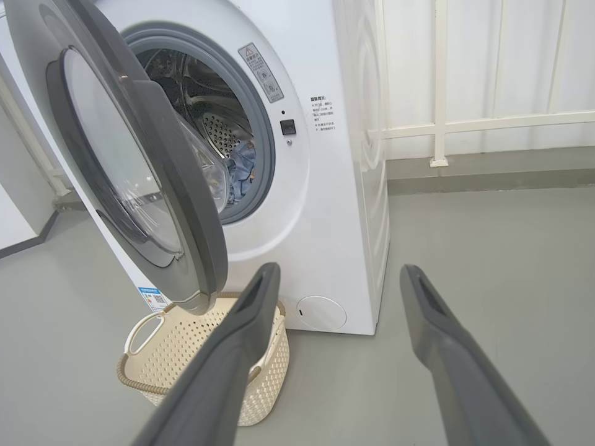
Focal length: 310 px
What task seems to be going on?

Doing laundry, probably loading or unloading the machine

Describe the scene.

A white front-loading washing machine stands on a grey floor with its round door open and some blue fabric inside. A cream plastic basket with holes sits on the floor below the door. Two grey gripper fingers reach in from the bottom of the view, and there is a pale railing along the wall behind.

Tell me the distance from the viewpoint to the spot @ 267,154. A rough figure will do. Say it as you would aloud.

forty-nine centimetres

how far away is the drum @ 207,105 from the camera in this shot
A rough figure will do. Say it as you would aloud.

eighty-two centimetres

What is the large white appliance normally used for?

Washing clothes

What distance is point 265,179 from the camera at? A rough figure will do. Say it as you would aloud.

fifty-two centimetres

